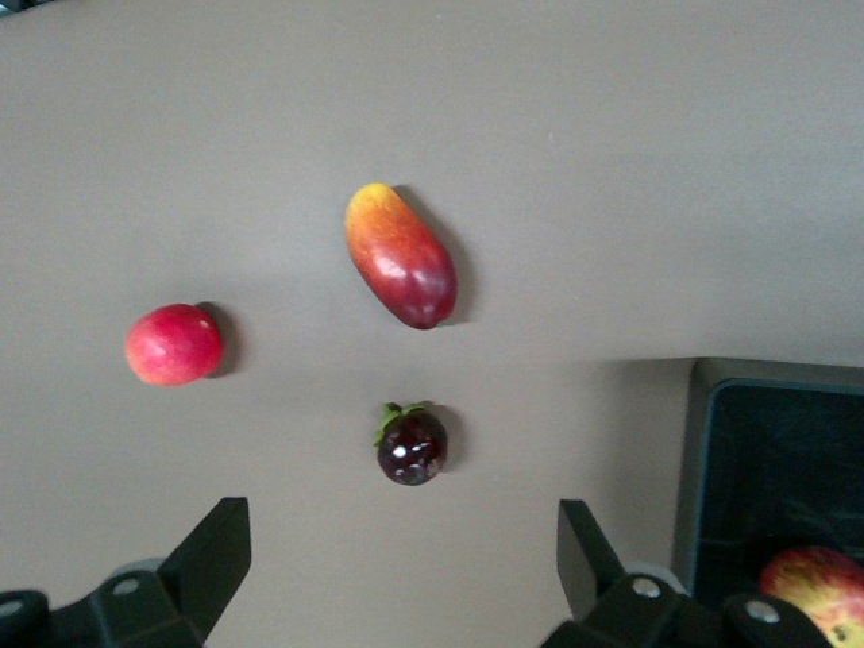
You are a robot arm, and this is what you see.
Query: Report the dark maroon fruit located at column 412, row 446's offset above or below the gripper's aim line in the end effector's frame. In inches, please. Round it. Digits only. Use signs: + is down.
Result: 2
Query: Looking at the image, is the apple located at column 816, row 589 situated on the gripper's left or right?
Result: right
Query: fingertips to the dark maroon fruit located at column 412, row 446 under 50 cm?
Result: yes
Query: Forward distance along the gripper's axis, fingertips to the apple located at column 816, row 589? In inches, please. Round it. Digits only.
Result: 6
